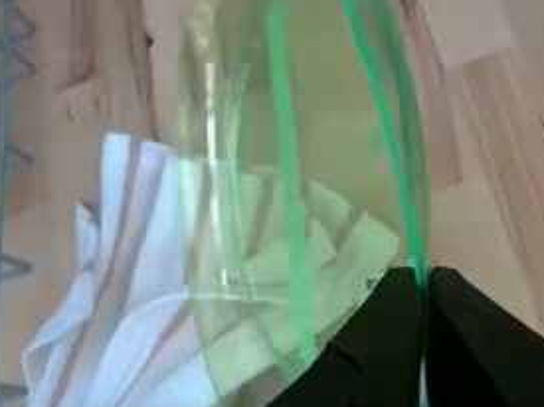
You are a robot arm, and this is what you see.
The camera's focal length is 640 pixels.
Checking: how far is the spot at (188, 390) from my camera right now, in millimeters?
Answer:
307 millimeters.
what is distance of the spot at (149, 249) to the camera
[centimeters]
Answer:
35.3 centimeters.
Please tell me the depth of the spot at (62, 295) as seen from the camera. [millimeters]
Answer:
408 millimeters.
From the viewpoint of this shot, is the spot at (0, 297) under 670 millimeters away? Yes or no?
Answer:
Yes.
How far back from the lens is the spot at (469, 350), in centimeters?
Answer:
7.3 centimeters.
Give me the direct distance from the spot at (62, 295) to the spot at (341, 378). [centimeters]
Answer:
36.7 centimeters.
